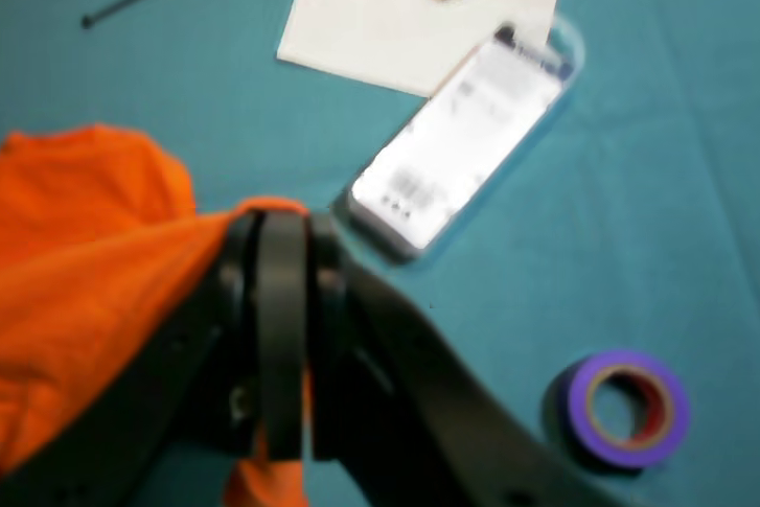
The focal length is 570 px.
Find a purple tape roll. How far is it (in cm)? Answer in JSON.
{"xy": [637, 452], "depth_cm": 25.1}
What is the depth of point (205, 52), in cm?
31.6
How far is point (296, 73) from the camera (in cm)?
31.2
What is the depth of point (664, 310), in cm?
27.8
